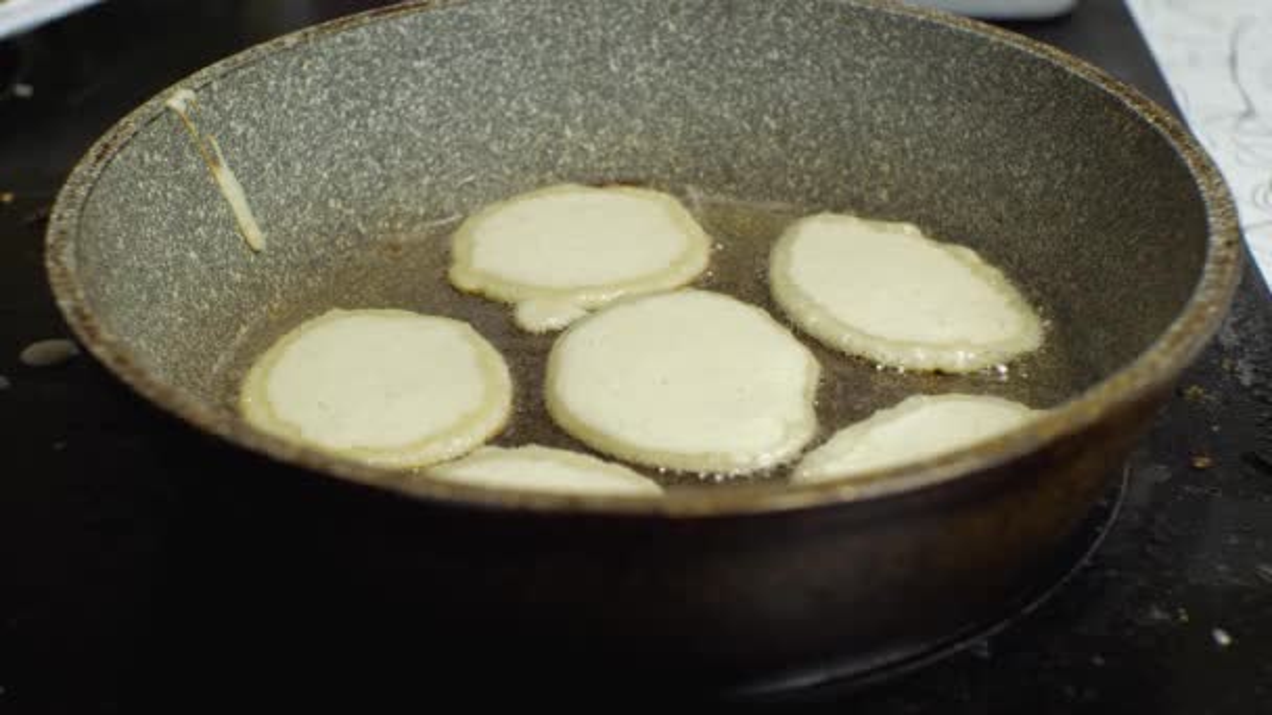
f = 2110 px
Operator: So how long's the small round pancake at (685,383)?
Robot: 70mm
